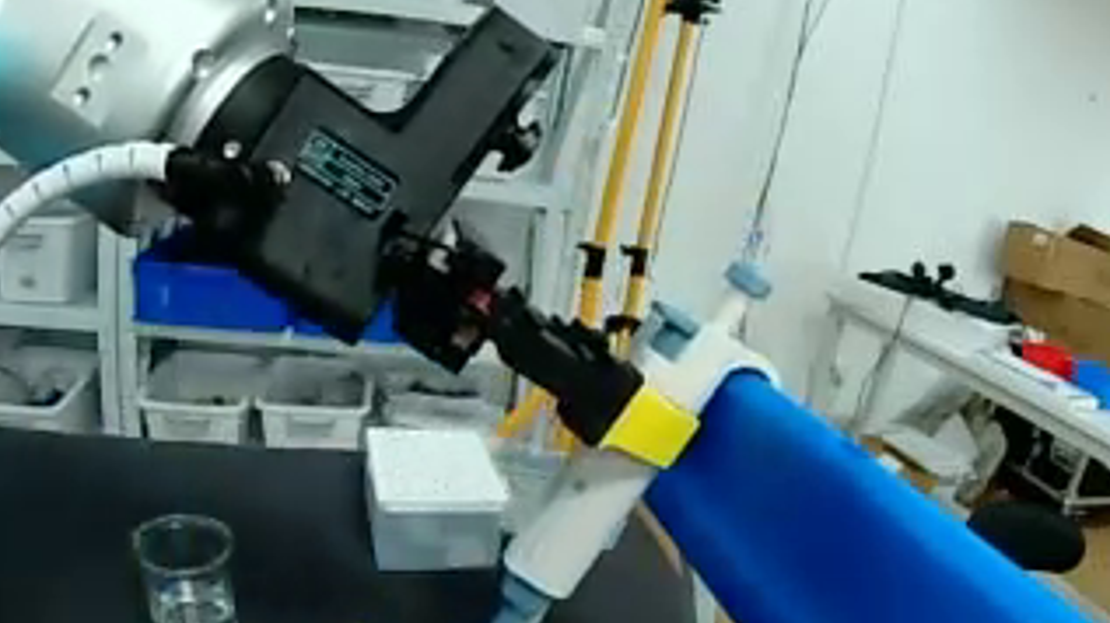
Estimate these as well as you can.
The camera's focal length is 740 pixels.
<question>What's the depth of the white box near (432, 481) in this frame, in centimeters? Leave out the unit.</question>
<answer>56.3</answer>
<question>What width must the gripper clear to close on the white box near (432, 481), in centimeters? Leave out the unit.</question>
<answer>10.9</answer>
